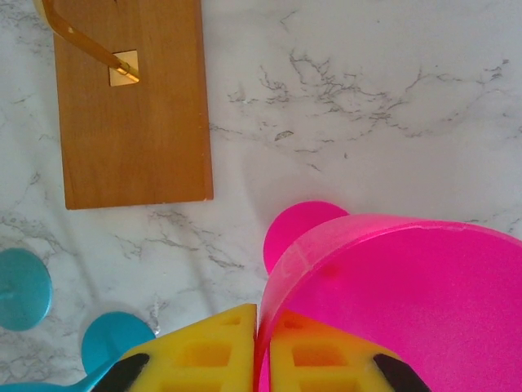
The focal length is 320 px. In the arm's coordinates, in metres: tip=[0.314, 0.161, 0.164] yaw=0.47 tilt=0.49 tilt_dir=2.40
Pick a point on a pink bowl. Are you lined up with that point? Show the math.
Pink bowl: at (426, 289)
Going straight down, the gripper lands at: (300, 251)
Gap right in the picture ≈ 0.055 m
Gap up in the picture ≈ 0.004 m
Picture right, in the arm's axes = (cos(yaw), sin(yaw)) = (cos(0.47), sin(0.47)) = (0.892, 0.453)
Picture up, in the arm's axes = (-sin(yaw), cos(yaw)) = (-0.453, 0.892)
Move = gap right · picture right + gap up · picture up = 0.055 · (0.892, 0.453) + 0.004 · (-0.453, 0.892) = (0.047, 0.028) m
Target = tip + move = (0.314, 0.161) + (0.047, 0.028) = (0.361, 0.189) m
Length of the move = √(0.047² + 0.028²) = 0.055 m
Lined up (within 0.02 m)? 0.055 ≥ 0.02, so no
